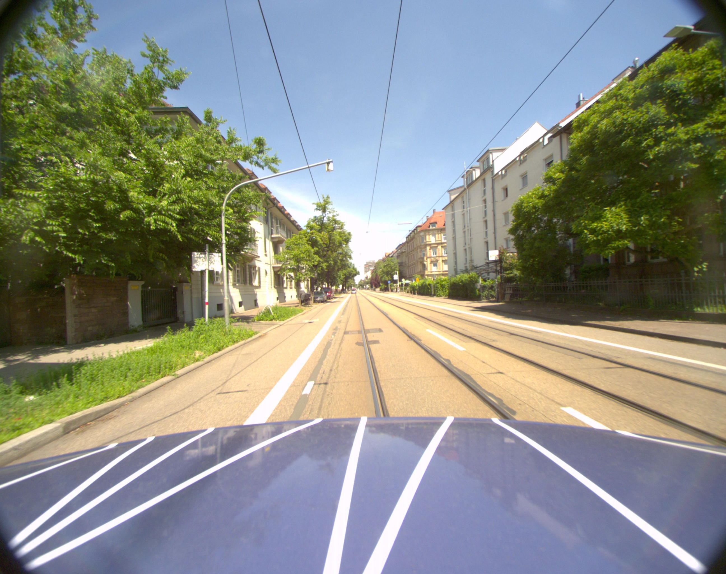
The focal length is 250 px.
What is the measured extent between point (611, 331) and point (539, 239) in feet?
18.9

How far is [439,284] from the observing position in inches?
1347

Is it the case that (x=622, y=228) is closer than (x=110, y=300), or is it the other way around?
(x=622, y=228)

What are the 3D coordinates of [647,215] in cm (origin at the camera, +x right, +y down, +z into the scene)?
(925, -244, 833)

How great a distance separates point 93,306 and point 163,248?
2.81 metres

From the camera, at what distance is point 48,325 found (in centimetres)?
817

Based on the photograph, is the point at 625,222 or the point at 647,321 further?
the point at 647,321

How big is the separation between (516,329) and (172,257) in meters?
13.1

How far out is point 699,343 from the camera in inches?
252

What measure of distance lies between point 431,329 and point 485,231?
93.8 ft

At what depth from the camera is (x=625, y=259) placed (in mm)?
14701

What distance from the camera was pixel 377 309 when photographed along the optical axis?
60.2 feet

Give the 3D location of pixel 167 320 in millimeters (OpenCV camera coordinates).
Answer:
(-9662, 1509, 12534)

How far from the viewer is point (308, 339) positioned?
9102mm

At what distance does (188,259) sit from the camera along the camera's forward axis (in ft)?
34.9

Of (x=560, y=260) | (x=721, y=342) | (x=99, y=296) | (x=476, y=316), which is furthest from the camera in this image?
(x=560, y=260)

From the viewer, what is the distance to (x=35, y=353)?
7611mm

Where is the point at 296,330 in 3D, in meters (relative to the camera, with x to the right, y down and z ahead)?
(-3.00, 1.79, 11.22)

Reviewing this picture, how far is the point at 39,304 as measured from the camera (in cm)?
817

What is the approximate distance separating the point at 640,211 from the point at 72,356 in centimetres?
1789

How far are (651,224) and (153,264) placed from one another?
17.3m

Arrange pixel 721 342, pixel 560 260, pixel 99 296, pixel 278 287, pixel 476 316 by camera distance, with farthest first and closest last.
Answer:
1. pixel 278 287
2. pixel 560 260
3. pixel 476 316
4. pixel 99 296
5. pixel 721 342

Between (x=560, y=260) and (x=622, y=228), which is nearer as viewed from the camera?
(x=622, y=228)
